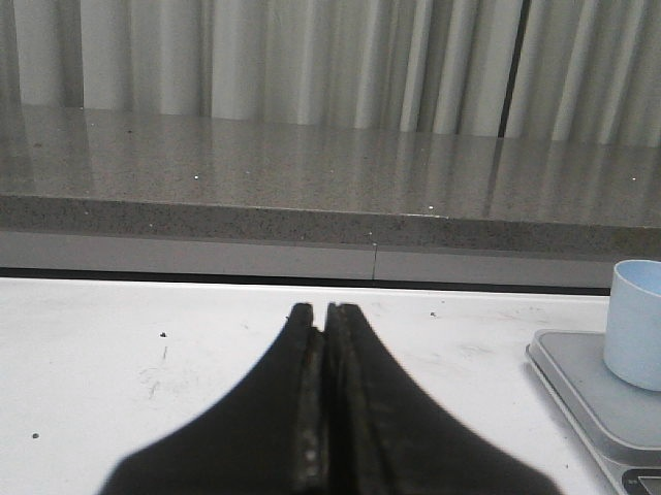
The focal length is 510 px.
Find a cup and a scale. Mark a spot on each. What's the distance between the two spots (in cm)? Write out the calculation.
Cup: pixel (632, 350), depth ≈ 38.8 cm
Scale: pixel (614, 415), depth ≈ 36.5 cm
Offset in the image plane ≈ 4.9 cm
Depth offset = 38.8 - 36.5 = 2.3 cm
Distance = sqrt(offset in the image plane^2 + depth offset^2) = sqrt(4.9^2 + 2.3^2) = 5.4 cm
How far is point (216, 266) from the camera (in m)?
0.595
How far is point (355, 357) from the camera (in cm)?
9.3
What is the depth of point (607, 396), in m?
0.384
